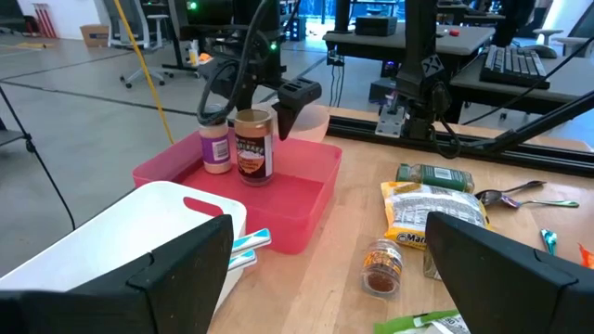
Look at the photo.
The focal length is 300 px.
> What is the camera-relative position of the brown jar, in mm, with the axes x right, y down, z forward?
(-67, -38, 452)
